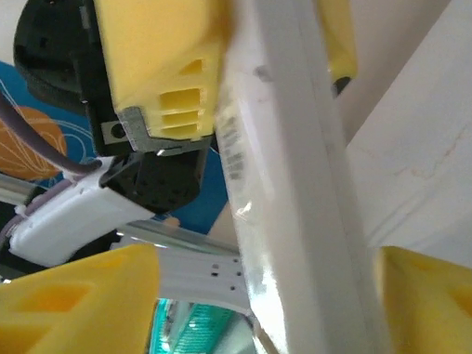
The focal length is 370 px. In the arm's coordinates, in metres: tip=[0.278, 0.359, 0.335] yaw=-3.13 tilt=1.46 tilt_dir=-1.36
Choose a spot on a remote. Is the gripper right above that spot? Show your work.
Remote: at (281, 150)
Spot straight below the gripper: (266, 261)
Offset right in the picture ≈ 0.038 m
Offset up in the picture ≈ -0.004 m
Picture right, in the arm's axes = (cos(yaw), sin(yaw)) = (cos(-3.13), sin(-3.13)) = (-1.000, -0.012)
Picture up, in the arm's axes = (-sin(yaw), cos(yaw)) = (0.012, -1.000)
Move = offset right × picture right + offset up × picture up = 0.038 × (-1.000, -0.012) + (-0.004) × (0.012, -1.000) = (-0.038, 0.004) m
Goal = tip + move = (0.278, 0.359) + (-0.038, 0.004) = (0.240, 0.363) m
Distance to move = √((-0.038)² + 0.004²) = 0.038 m
Lined up (within 0.02 m)? 0.038 ≥ 0.02, so no
